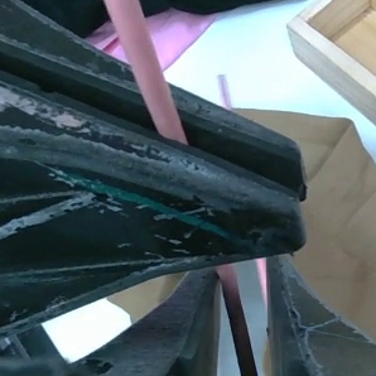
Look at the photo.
- Find the distance between the skirt at (x=353, y=217) and the camera.
- 44.7 centimeters
- For this image, determine the depth of the spot at (x=58, y=216).
- 9.1 centimeters
- Can you tell if the spot at (x=91, y=21) is more than 100 centimeters away from the camera?
- nope
